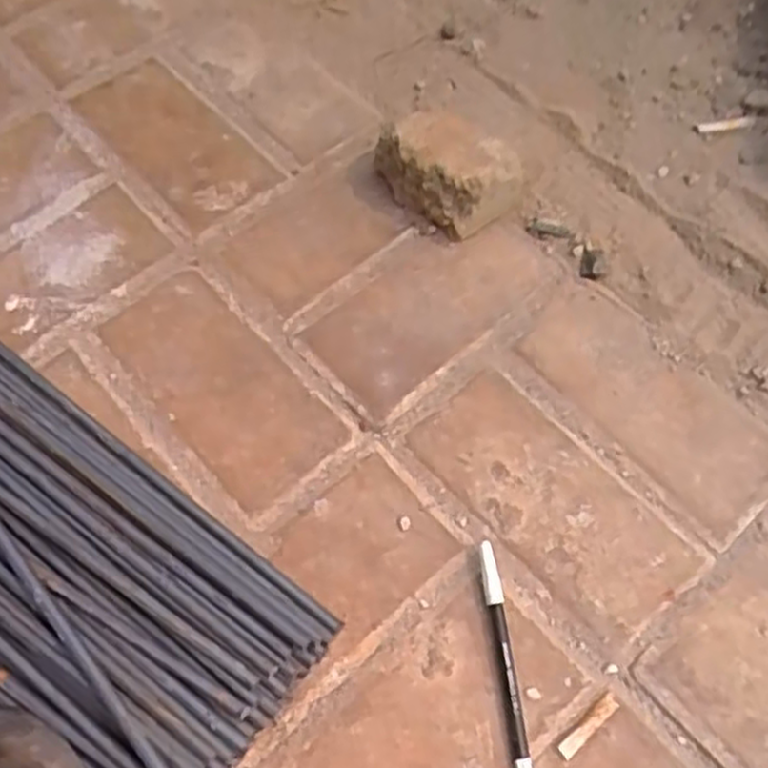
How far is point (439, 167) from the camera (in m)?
0.563
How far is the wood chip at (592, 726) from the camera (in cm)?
44.3
